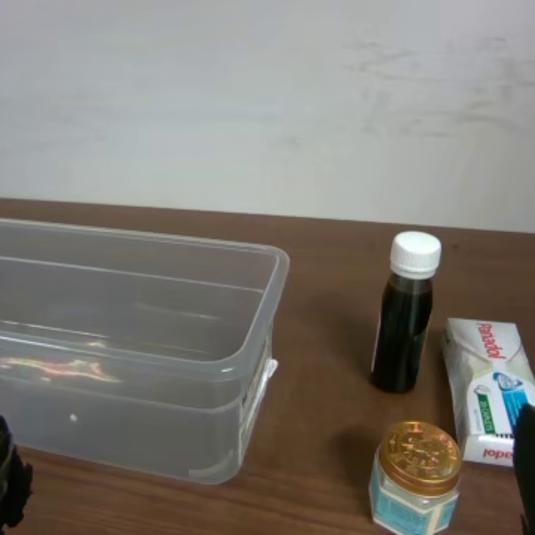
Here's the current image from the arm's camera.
**Question:** From the gripper's fingertips, what is the position of the small jar, in cm? Axes: x right, y down, z forward.
**Answer:** [8.0, 6.5, 12.9]

